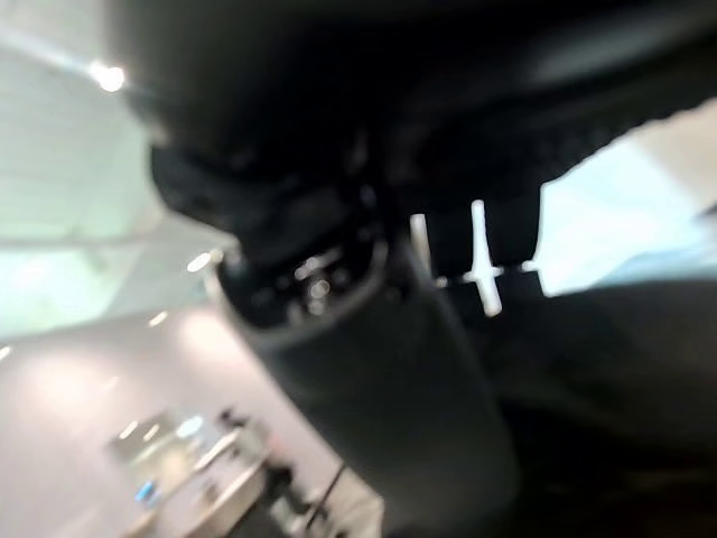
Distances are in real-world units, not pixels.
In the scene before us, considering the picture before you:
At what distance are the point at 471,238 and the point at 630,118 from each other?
0.191 feet

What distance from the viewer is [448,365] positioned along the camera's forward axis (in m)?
0.071

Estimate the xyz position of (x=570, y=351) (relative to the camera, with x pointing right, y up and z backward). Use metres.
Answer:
(0.057, -0.019, -0.091)

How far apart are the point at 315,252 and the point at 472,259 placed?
77mm

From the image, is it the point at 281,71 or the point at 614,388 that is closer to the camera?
the point at 281,71

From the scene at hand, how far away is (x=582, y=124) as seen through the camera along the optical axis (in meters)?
0.065

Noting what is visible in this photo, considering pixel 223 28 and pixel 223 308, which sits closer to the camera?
pixel 223 28

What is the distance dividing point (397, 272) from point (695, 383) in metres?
0.080

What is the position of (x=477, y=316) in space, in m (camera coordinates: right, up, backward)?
(0.041, -0.012, -0.114)

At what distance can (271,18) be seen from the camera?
44 millimetres

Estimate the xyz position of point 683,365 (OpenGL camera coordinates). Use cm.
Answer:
(8.1, -2.1, -8.3)

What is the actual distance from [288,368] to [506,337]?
6.7 centimetres

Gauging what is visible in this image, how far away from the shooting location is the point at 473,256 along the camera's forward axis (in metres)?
0.124

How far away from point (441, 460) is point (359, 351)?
0.116 ft

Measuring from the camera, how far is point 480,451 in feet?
0.255

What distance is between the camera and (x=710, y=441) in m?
0.075

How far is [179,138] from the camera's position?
0.181ft

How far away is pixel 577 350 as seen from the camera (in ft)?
0.299

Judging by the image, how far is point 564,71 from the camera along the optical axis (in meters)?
0.054

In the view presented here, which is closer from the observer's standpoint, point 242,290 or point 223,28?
point 223,28
